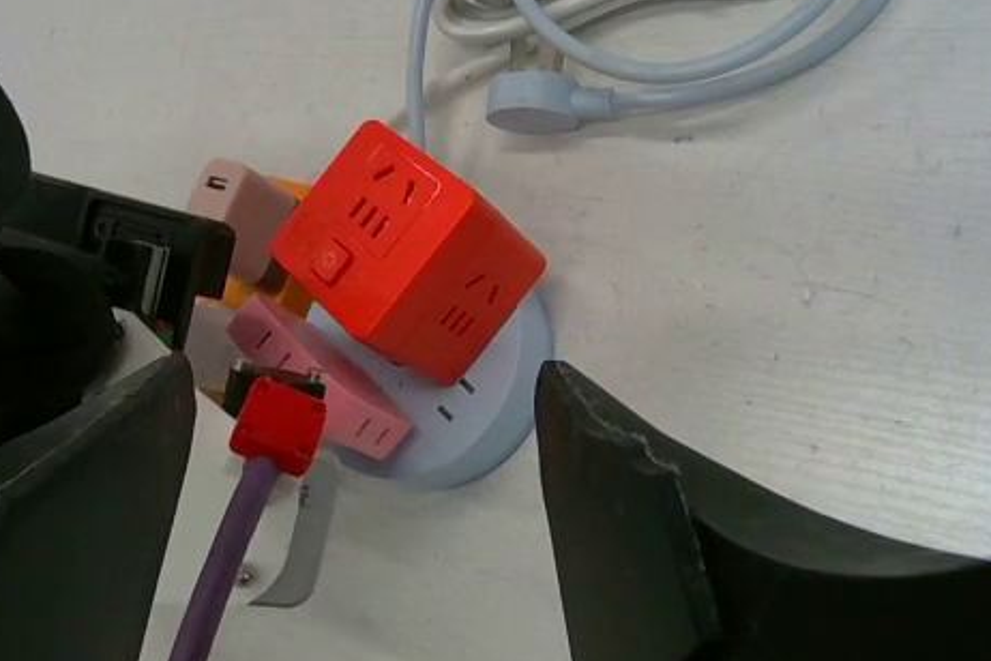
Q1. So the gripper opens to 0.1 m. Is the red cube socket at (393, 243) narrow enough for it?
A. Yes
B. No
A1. A.

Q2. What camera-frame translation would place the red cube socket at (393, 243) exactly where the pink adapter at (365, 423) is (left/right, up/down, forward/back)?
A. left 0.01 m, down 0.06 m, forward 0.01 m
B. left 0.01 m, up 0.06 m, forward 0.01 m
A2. A.

